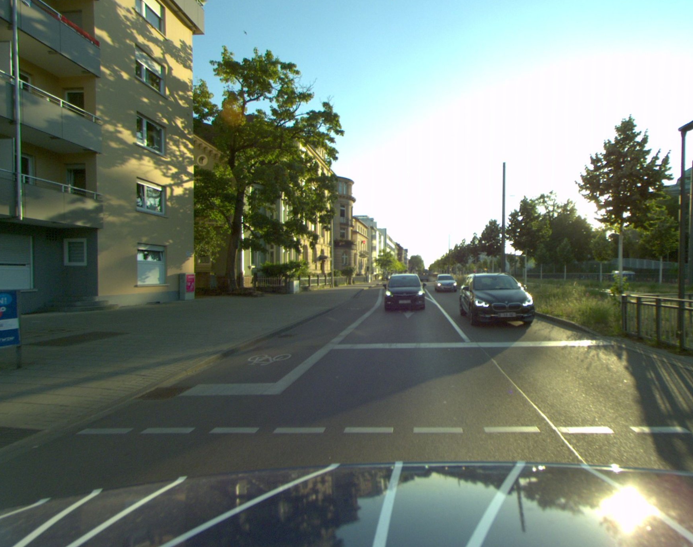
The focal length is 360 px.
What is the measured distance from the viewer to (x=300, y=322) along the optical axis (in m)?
12.8

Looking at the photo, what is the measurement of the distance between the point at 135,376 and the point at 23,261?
1064 centimetres

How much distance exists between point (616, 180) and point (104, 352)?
1337cm

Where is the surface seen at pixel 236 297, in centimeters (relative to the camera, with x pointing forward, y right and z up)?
(2233, -615, -146)

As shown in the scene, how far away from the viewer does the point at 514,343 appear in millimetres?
7870

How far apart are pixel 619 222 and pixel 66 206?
58.4 feet

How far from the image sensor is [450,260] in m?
68.0

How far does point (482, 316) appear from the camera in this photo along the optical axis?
1024cm

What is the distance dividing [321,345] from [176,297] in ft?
40.6

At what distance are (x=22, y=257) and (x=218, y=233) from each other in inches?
568

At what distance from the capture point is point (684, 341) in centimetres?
661

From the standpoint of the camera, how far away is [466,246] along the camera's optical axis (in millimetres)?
48630

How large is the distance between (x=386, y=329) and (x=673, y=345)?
282 inches

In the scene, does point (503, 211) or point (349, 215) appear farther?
point (349, 215)

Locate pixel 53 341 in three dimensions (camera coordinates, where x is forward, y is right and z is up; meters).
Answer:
(9.56, -6.70, -1.60)

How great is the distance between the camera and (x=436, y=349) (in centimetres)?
777

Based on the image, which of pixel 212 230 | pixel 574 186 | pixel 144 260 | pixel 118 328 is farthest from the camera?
pixel 212 230

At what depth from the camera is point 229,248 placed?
91.7 ft

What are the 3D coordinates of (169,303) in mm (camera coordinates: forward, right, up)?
(18422, -8060, -1448)

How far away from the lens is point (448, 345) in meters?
8.10

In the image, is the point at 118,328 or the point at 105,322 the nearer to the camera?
the point at 118,328

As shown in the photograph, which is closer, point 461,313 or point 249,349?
point 249,349

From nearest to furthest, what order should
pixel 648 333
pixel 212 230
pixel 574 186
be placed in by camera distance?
1. pixel 648 333
2. pixel 574 186
3. pixel 212 230
